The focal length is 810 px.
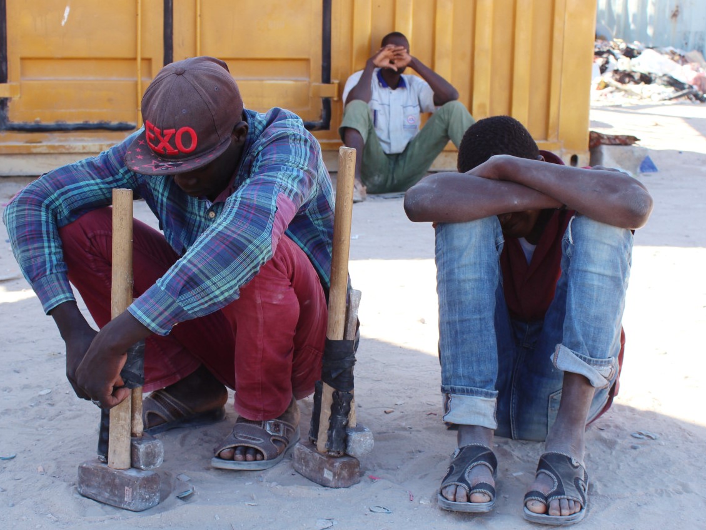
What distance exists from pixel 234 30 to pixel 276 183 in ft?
16.9

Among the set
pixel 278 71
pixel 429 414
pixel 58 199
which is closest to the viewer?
pixel 58 199

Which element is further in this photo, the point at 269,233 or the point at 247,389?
the point at 247,389

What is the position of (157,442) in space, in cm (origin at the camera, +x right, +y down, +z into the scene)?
(-51, 46, 210)

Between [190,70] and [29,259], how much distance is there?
0.67 m

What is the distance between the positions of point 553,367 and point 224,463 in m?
0.95

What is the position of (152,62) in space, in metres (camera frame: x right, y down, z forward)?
(-1.65, -1.67, 6.70)

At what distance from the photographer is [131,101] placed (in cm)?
678

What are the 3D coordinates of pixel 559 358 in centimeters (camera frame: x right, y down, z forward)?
(52, 24, 206)

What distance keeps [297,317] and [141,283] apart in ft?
1.62

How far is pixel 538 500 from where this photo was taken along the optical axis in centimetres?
197

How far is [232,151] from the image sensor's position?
219 cm

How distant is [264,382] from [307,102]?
5.08 m

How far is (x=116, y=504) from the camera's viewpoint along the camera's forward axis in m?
2.05

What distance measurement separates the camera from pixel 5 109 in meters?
6.58

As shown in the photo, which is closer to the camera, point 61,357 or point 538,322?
point 538,322

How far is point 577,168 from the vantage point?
2.10 meters

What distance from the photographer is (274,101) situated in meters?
6.95

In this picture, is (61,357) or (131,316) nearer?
(131,316)

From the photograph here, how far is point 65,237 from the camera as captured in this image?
2.26 metres

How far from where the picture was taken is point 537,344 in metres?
2.29

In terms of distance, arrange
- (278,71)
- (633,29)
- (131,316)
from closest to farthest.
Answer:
(131,316), (278,71), (633,29)

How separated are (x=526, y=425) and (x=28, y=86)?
5619 millimetres
